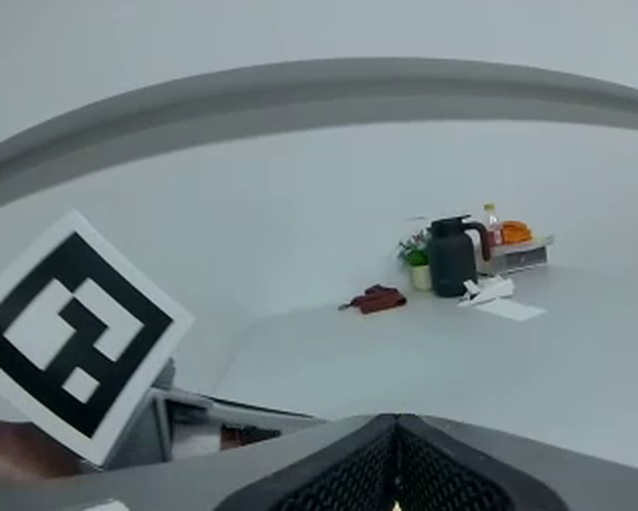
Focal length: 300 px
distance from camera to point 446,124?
Roughly 0.968 m.
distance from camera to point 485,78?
Roughly 0.912 m.
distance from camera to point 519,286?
Roughly 0.700 m.
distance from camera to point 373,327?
Roughly 0.697 m.
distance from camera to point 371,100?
Roughly 0.959 m.
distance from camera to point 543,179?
Roughly 0.984 m.
